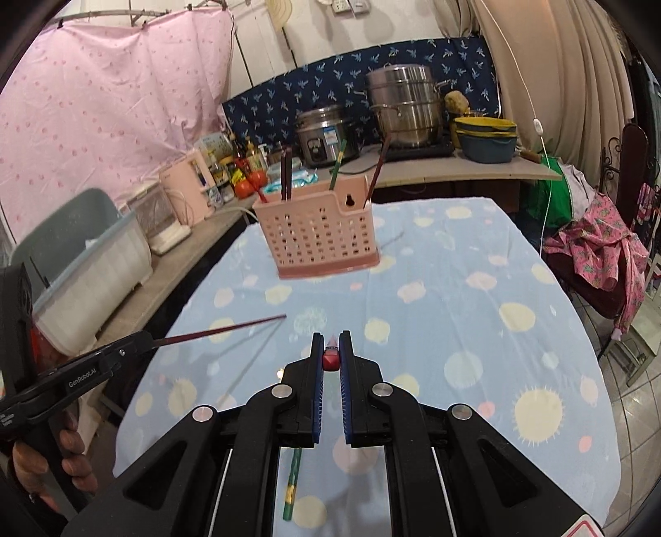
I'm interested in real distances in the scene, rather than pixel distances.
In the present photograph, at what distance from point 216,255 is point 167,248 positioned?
0.574 ft

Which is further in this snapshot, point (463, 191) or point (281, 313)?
point (463, 191)

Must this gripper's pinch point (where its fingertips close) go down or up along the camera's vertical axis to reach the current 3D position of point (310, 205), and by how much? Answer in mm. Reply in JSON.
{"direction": "up", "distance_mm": 144}

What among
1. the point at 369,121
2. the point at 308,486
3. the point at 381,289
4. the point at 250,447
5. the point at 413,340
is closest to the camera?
the point at 250,447

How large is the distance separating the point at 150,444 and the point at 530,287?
1.949ft

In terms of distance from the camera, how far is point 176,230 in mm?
716

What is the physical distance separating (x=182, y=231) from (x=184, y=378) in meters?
0.54

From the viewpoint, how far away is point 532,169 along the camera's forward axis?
59.1cm

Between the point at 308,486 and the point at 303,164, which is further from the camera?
the point at 303,164

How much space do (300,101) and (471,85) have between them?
84.2 cm

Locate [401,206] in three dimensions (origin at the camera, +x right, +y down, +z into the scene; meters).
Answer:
(0.167, -0.172, 0.588)

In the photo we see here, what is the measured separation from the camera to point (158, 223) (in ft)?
2.40

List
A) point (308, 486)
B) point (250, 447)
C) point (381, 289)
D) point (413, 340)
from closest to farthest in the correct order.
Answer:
1. point (250, 447)
2. point (308, 486)
3. point (413, 340)
4. point (381, 289)

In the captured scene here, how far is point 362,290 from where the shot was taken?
0.39 metres

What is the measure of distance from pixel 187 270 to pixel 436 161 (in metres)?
0.84

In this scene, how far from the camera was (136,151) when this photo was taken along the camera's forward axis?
67.4cm

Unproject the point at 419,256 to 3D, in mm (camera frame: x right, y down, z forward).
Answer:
(149, -36, 418)

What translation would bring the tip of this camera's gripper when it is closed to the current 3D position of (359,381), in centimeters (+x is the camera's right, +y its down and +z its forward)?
(0.8, 0.0, -4.4)

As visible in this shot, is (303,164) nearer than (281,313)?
No

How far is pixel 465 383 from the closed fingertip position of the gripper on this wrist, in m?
0.19

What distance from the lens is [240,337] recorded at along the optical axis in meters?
0.37

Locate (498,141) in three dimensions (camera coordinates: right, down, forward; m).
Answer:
(0.524, -0.432, 0.597)

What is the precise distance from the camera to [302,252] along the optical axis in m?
0.42

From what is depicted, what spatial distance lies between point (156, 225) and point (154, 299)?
0.43 meters

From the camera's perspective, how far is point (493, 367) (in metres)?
0.23

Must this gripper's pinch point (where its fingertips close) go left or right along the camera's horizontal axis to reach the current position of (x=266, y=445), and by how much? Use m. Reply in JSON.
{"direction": "left", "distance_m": 0.018}

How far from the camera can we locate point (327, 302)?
0.38m
